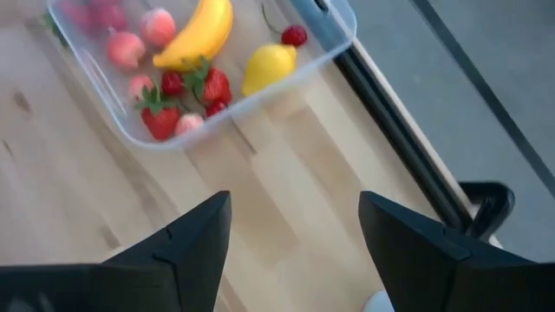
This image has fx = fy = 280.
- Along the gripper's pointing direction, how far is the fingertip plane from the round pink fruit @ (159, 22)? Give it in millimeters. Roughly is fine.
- 174 millimeters
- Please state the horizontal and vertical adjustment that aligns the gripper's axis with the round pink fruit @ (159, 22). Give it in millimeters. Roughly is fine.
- Left 115 millimeters, up 79 millimeters
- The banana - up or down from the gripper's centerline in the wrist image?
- Up
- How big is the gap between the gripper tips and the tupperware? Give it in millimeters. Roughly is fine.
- 205 millimeters
